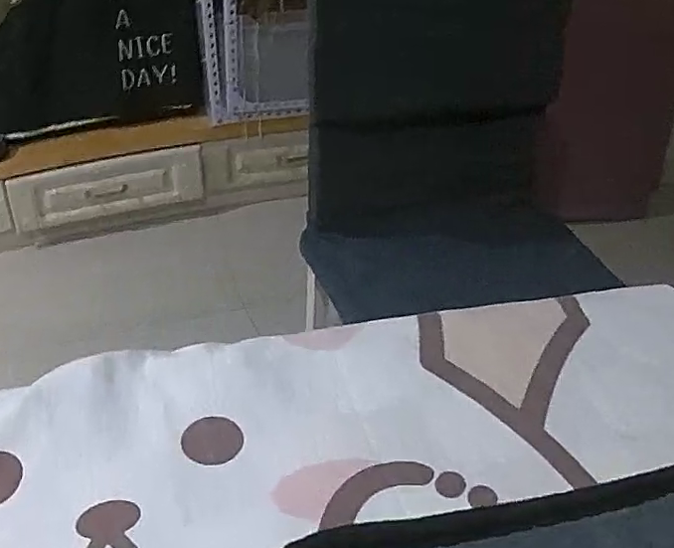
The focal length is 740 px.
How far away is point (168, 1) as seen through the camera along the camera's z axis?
1.66 meters

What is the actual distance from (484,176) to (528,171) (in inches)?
3.24

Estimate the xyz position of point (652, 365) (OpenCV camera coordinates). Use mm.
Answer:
(154, 37, 338)

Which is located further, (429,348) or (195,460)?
(429,348)

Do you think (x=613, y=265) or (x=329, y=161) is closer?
(x=329, y=161)

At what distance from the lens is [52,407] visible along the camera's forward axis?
0.953 feet

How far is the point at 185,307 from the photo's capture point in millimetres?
1589

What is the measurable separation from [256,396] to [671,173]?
2.35m

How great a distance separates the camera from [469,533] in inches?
7.38

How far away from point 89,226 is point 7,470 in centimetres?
163.1

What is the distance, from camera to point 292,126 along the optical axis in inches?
72.43

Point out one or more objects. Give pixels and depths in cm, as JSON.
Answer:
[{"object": "white cartoon-bear cloth", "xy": [64, 464], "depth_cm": 26.5}, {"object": "dark padded chair", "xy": [436, 106], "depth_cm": 97.5}]

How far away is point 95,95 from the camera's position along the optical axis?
5.688 feet

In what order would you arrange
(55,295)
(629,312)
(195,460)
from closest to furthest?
(195,460) < (629,312) < (55,295)

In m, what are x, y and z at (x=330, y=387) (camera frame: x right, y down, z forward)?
(-0.003, 0.047, 0.310)

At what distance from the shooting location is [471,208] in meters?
1.10

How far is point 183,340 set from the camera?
1.50 meters

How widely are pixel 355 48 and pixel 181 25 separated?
970 mm
